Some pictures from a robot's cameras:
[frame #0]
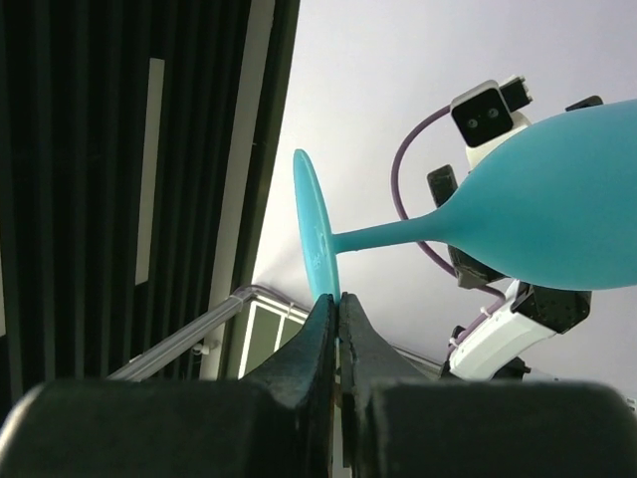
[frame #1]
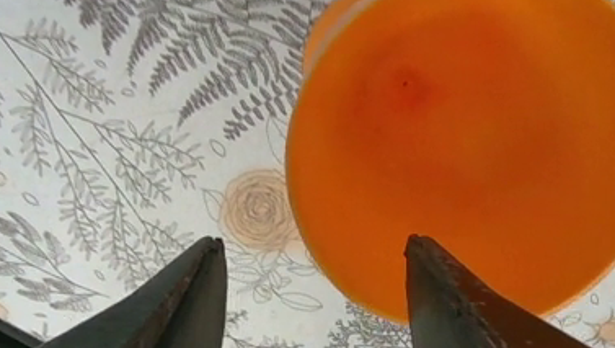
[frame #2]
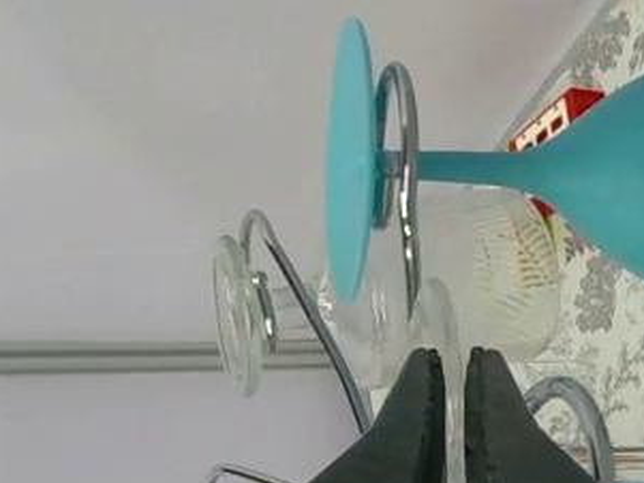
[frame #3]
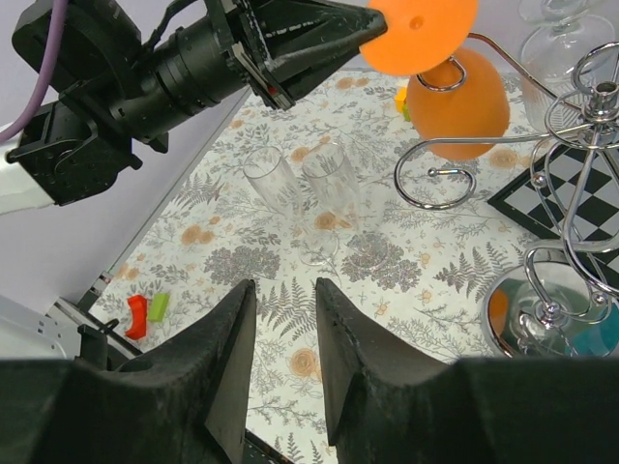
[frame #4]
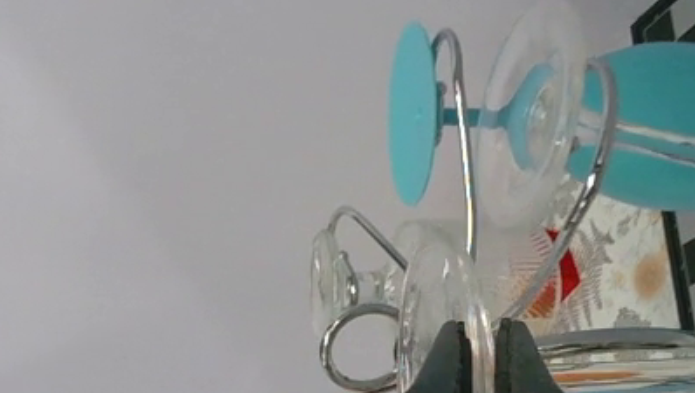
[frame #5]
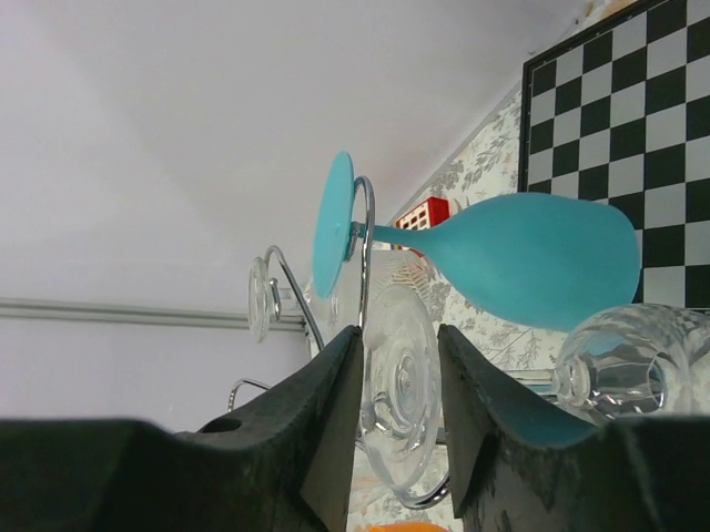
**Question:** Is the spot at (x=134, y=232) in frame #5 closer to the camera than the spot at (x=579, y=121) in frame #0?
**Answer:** nope

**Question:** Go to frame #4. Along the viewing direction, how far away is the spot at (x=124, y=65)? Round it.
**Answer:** 0.7 metres

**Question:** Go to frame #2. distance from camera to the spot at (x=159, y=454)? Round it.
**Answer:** 1.1 metres

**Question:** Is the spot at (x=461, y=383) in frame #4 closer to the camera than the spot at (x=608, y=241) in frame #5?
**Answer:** yep

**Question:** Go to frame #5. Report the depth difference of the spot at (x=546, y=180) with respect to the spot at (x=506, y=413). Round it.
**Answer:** 0.4 metres

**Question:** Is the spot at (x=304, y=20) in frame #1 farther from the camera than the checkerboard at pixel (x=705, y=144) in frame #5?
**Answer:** nope

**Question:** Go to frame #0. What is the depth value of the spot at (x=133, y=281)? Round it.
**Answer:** 2.3 metres

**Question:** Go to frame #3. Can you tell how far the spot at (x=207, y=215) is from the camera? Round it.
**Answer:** 0.8 metres

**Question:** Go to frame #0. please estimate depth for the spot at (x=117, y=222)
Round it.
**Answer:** 2.1 metres

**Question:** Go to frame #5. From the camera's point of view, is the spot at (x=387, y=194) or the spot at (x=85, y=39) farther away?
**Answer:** the spot at (x=387, y=194)

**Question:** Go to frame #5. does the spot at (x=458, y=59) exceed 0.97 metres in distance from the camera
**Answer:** nope

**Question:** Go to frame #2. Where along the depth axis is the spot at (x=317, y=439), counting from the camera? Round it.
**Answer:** 1.2 metres

